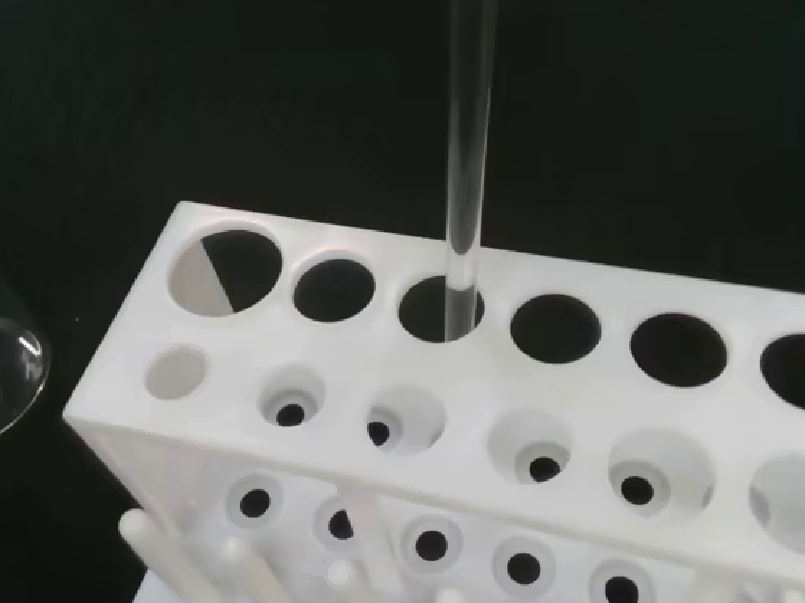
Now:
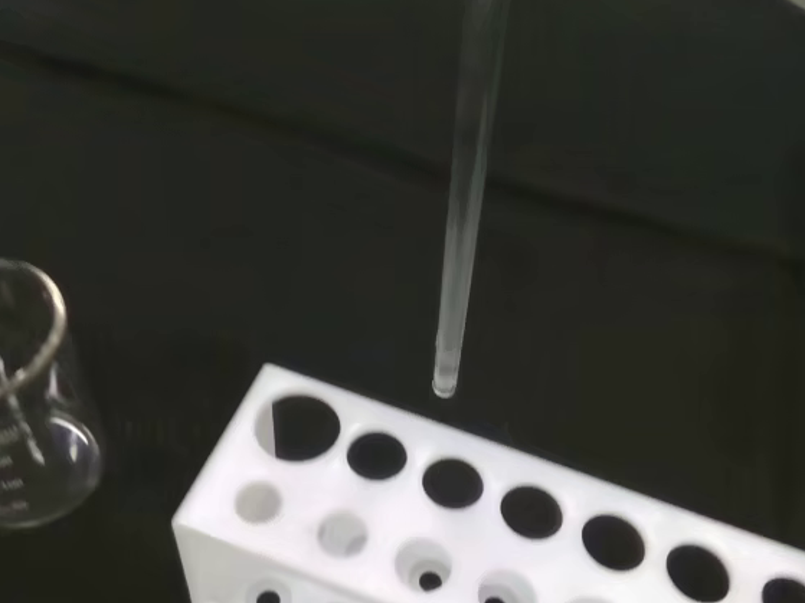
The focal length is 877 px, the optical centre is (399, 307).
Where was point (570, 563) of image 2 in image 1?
[618, 388]
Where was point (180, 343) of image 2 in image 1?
[132, 222]
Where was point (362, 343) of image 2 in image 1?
[350, 186]
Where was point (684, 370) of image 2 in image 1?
[768, 146]
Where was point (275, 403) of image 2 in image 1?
[201, 246]
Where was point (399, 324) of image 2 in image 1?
[394, 156]
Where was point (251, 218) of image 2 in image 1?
[203, 66]
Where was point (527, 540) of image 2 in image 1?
[552, 367]
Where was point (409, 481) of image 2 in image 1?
[380, 316]
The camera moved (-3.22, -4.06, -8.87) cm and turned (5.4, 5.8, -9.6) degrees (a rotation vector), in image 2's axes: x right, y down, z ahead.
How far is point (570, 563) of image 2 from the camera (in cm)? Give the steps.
Same point in image 1: (618, 388)
Lens distortion: small
Corrected for the turn = (618, 388) rotated by (-5.4, -5.8, 9.6) degrees = (505, 498)
Shift in x = 505 - 570 = -65 px
Pixels from centre = 505 - 399 = 106 px
Depth = (focal length * move right - pixels from centre * move ahead) / shift = (877 * (-3.22) - 106 * (-8.87)) / (-65) = (-2823.94 - (-940.22)) / (-65) = -1883.72 / (-65) = 29.0 cm
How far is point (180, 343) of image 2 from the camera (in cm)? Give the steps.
Same point in image 1: (132, 222)
Lens distortion: small
Corrected for the turn = (132, 222) rotated by (-5.4, -5.8, 9.6) degrees = (46, 251)
Shift in x = 46 - 180 = -134 px
Pixels from centre = 46 - 399 = -353 px
Depth = (focal length * move right - pixels from centre * move ahead) / shift = (877 * (-3.22) - (-353) * (-8.87)) / (-134) = (-2823.94 - 3131.11) / (-134) = -5955.05 / (-134) = 44.4 cm
